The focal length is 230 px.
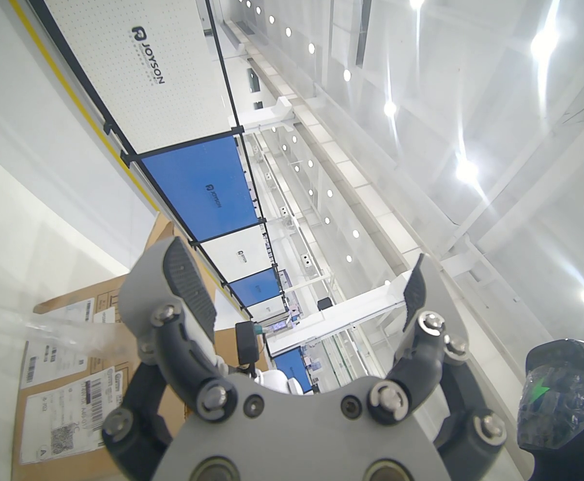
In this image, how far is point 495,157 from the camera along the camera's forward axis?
3486 millimetres

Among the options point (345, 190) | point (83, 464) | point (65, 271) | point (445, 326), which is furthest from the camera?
point (345, 190)

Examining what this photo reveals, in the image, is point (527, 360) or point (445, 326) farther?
point (527, 360)

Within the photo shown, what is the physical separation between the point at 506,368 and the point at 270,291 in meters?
4.83

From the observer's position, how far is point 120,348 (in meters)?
0.28

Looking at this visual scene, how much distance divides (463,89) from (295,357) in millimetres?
6840

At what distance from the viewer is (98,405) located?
248 mm

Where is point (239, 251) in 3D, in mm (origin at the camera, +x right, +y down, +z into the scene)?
(-860, 185, 3901)

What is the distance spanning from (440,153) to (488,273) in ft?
8.11

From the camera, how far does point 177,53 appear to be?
1787mm

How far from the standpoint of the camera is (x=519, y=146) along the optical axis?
311.6cm

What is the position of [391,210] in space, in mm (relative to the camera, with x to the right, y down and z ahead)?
(2477, -764, 5692)

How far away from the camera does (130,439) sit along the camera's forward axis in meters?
0.06

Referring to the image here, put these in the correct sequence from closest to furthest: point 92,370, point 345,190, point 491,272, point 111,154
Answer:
point 92,370, point 111,154, point 491,272, point 345,190

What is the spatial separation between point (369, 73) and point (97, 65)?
5.39m

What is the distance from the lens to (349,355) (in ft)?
21.50

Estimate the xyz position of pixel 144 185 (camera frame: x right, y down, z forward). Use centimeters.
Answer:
(-161.0, -60.3, 254.8)

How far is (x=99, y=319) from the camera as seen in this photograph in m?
0.31

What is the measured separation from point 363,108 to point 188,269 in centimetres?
676.8

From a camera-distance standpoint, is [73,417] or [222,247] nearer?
[73,417]

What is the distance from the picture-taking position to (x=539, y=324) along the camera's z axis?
11.210 feet

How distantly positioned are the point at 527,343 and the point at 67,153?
6.57 meters

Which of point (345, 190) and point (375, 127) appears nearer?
point (375, 127)
